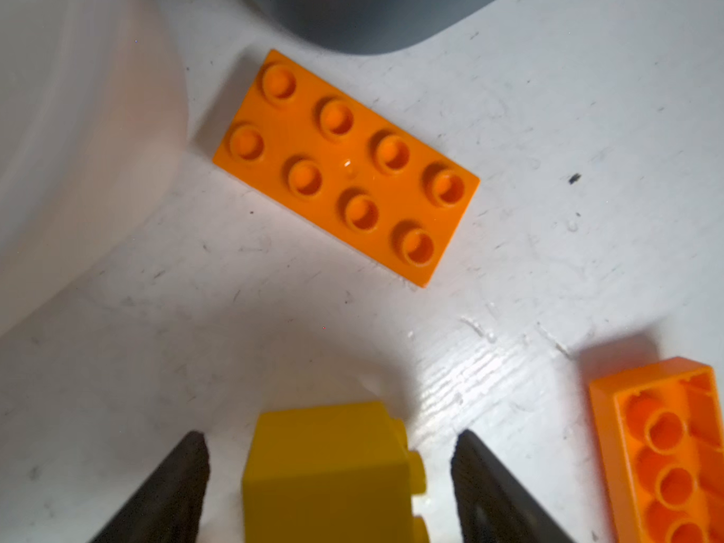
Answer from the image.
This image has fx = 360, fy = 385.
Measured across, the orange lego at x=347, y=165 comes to 0.031 m.
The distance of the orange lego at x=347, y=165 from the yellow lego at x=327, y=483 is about 0.070 m.
